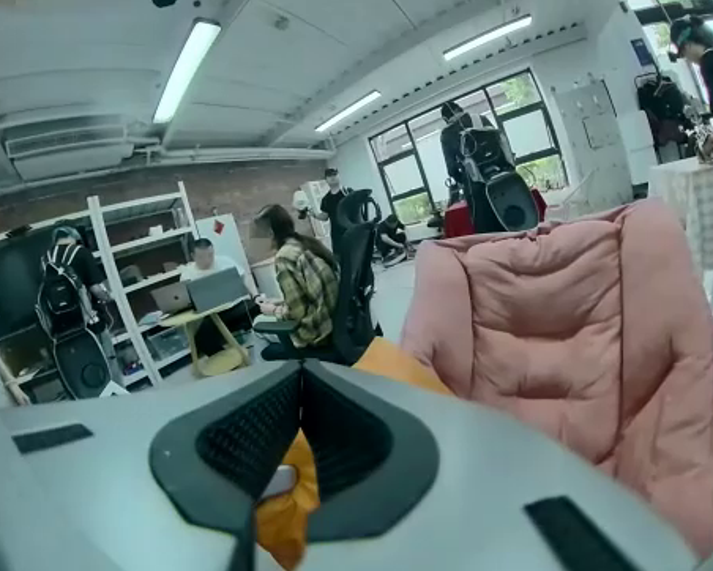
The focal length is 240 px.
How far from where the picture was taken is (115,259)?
6.092ft

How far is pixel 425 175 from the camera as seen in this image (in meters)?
4.50

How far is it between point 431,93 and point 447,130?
303.5 centimetres

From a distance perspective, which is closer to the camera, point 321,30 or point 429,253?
point 429,253

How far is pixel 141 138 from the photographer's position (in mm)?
1722

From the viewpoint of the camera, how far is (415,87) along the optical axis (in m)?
3.45

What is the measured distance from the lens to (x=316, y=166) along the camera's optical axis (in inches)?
191.77

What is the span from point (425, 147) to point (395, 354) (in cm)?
492.0

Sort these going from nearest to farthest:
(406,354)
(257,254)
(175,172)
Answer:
1. (406,354)
2. (175,172)
3. (257,254)

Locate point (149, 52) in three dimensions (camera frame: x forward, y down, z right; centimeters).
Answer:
(88.4, -189.3, -163.9)

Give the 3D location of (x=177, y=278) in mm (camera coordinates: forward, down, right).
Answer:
(2281, -17, -2066)

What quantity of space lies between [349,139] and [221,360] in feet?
15.83

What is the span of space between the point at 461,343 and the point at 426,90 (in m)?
4.86

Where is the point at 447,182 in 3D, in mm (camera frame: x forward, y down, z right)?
(4233, -1901, 1796)

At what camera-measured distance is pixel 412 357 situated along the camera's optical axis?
52.3cm

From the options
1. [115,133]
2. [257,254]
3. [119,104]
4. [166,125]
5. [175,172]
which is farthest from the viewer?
[257,254]

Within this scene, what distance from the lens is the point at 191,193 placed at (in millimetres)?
2732

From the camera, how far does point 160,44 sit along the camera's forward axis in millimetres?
877

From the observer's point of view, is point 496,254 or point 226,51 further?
point 226,51

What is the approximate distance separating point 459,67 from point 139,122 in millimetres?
4963

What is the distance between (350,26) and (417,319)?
2.87 m

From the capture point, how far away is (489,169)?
1.53 meters

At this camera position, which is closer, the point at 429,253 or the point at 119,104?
the point at 429,253
